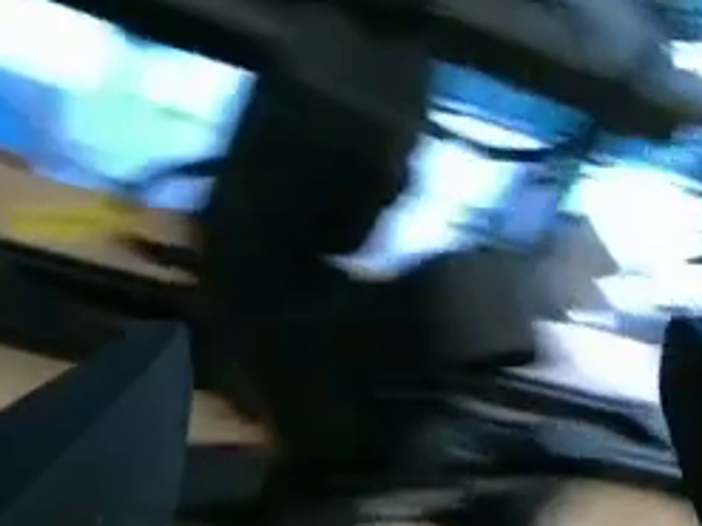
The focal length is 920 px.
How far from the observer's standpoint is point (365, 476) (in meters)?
0.27

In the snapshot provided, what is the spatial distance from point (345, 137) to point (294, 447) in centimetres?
9.4

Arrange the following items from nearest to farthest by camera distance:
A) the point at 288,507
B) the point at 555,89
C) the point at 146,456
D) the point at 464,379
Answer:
1. the point at 146,456
2. the point at 288,507
3. the point at 464,379
4. the point at 555,89

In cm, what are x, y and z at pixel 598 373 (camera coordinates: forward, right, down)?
(72.0, 19.0, 8.5)

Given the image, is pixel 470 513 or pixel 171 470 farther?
pixel 470 513

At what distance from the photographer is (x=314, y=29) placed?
284 mm

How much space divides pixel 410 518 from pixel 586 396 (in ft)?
1.41

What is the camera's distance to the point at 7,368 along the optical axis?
19.51 inches

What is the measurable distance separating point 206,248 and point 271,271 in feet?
0.11

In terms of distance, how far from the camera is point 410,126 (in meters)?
0.28

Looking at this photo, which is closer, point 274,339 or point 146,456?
point 146,456

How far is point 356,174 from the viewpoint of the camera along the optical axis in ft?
0.94

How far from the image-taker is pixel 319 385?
281mm

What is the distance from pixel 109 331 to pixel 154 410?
44.8cm

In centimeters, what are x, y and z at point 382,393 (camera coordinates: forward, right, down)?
(27.6, 0.9, 3.8)

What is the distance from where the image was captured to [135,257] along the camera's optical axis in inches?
24.09

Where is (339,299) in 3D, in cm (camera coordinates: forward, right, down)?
(29.2, -0.4, 1.1)

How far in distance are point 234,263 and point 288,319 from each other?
33 millimetres

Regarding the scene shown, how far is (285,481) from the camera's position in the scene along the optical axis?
250mm

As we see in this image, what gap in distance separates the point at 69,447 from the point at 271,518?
17.3 centimetres

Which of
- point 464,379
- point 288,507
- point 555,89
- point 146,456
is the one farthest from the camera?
point 555,89

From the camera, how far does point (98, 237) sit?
2.018 ft
